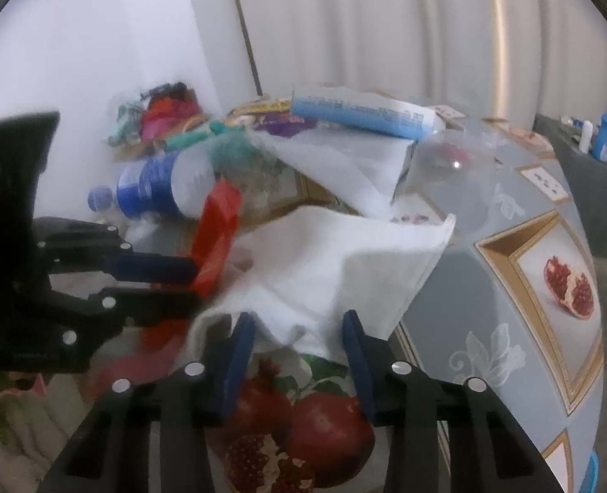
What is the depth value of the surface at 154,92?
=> approx. 1010 mm
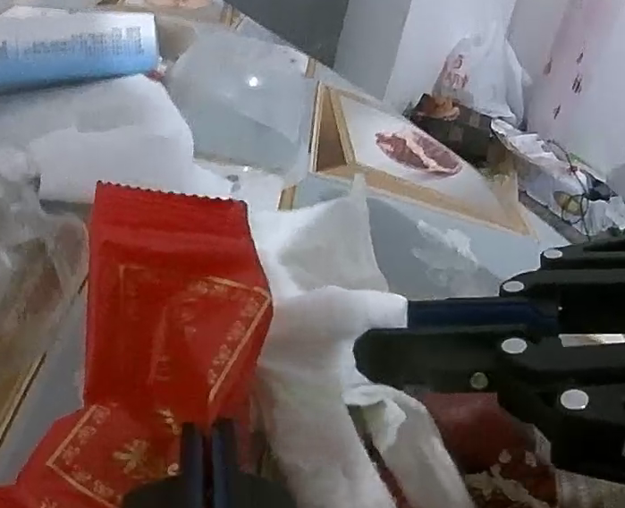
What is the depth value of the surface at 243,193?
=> approx. 239 mm
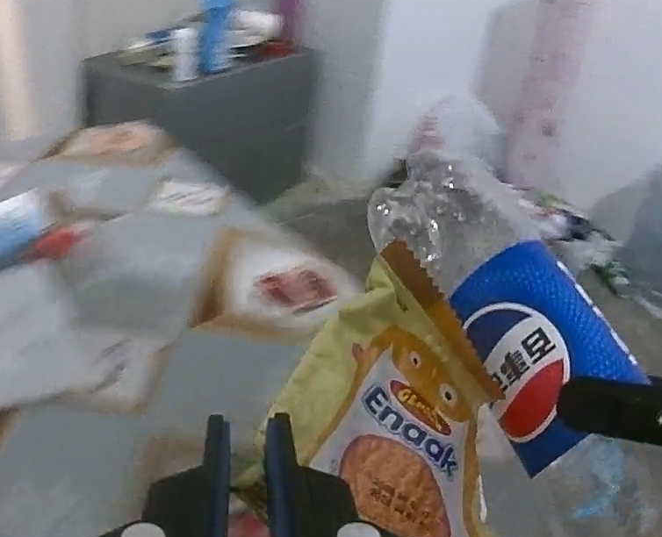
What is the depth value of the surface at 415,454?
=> approx. 141 mm
